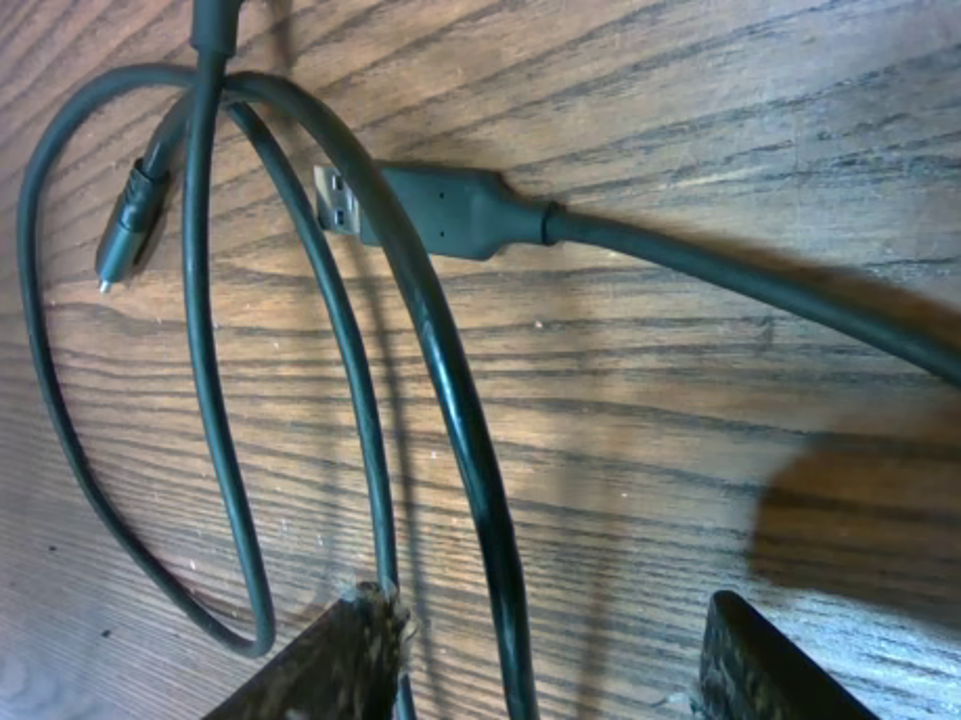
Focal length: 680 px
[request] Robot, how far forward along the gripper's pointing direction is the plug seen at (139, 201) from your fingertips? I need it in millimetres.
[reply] 82mm
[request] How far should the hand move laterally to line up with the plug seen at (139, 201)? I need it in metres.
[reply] Left 0.096m
